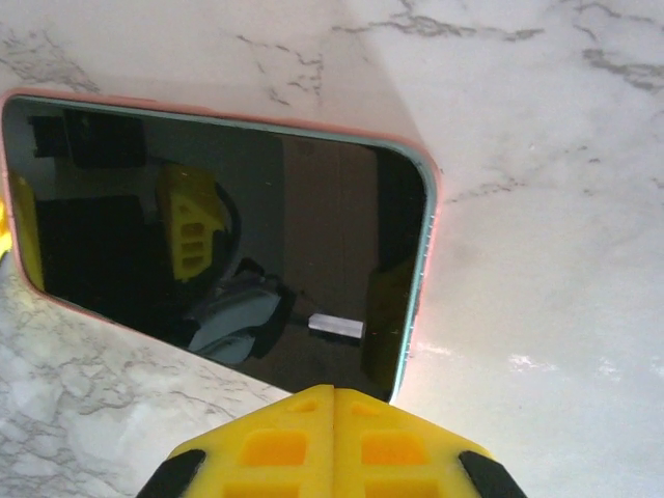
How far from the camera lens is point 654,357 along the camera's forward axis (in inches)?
3.68

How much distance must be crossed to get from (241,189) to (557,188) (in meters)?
0.080

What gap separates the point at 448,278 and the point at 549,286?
0.078ft

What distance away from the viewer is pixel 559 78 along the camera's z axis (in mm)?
87

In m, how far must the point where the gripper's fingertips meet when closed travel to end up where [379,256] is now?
0.039

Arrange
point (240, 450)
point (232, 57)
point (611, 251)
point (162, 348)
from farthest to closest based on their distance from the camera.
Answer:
point (162, 348) → point (232, 57) → point (611, 251) → point (240, 450)

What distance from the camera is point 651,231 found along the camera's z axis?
0.088 meters

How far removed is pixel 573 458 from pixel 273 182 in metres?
0.108

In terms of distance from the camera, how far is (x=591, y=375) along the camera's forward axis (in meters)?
0.099

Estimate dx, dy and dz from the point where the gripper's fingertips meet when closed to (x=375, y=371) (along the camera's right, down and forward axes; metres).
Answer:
(0.012, -0.002, 0.024)

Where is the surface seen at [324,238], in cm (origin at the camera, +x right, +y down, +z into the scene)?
(-0.2, -0.4, 11.0)

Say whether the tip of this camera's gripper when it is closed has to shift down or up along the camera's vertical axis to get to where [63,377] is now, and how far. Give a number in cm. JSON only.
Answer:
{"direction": "down", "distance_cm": 2.0}

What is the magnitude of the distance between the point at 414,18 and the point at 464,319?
0.246ft

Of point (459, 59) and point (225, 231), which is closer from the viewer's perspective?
point (459, 59)

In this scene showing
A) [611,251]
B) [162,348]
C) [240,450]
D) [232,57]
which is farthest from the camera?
[162,348]

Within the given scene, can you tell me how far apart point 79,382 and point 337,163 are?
15.5 centimetres

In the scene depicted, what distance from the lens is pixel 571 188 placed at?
91 mm

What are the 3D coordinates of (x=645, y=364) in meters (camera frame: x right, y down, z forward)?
(0.073, 0.026, 0.094)

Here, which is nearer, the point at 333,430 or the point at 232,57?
the point at 333,430

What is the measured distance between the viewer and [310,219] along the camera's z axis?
0.110 meters

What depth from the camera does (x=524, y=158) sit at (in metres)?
0.093

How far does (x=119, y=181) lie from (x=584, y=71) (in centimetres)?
12.8

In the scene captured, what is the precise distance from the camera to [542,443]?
0.108 meters

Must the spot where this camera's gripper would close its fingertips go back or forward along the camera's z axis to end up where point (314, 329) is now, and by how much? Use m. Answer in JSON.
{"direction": "forward", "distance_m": 0.027}

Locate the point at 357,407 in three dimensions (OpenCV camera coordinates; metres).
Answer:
(0.005, 0.031, 0.081)

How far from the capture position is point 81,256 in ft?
0.468

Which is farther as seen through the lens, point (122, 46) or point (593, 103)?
point (122, 46)
